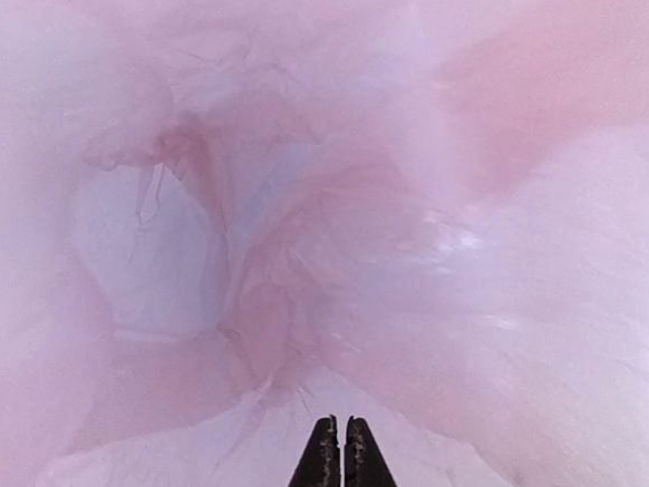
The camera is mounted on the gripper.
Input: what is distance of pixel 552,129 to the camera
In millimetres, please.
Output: 94 mm.
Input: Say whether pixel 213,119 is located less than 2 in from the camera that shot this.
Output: No.
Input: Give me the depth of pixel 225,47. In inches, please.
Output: 4.0 in.
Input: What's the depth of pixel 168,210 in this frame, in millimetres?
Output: 118 mm.
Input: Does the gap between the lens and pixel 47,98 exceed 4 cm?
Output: Yes.
